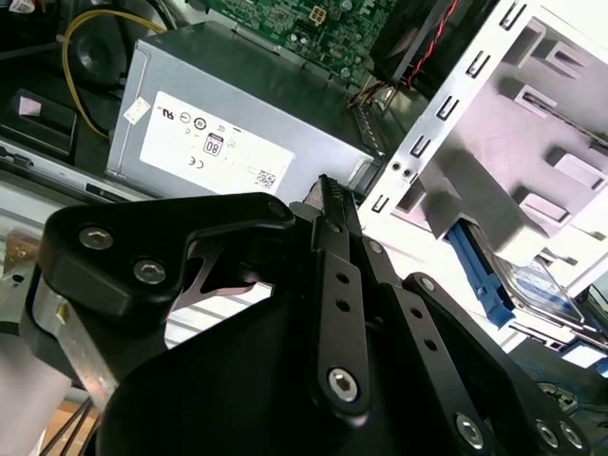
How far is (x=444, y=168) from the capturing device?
1.217 feet

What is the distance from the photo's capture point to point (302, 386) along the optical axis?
0.06 m

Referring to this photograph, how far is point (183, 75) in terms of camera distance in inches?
7.35

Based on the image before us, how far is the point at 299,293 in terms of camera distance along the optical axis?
9.5 centimetres

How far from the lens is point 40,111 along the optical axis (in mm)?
203

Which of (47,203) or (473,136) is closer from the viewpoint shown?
(47,203)

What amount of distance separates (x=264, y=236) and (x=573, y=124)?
1.138ft

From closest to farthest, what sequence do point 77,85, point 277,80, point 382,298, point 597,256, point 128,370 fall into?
1. point 128,370
2. point 382,298
3. point 277,80
4. point 77,85
5. point 597,256

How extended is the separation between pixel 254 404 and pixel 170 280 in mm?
29

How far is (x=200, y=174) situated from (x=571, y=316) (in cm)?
30.1

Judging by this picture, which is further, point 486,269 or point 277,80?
point 486,269

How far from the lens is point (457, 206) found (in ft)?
1.18

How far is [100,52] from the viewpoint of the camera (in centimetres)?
31.9

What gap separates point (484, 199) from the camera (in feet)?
0.97

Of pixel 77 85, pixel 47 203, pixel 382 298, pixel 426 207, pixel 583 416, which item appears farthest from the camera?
pixel 583 416

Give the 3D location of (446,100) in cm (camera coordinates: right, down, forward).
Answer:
(6.8, -5.9, 17.6)

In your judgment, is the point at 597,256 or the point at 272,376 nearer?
the point at 272,376

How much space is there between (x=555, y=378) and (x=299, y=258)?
7.175ft

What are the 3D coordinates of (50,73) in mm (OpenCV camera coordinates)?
(-216, -131, 319)

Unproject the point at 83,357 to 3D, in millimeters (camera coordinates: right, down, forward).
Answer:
(-42, 25, 72)

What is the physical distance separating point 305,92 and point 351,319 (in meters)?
0.21

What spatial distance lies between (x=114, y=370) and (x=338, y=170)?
165 mm

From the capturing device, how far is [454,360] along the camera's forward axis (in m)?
0.10
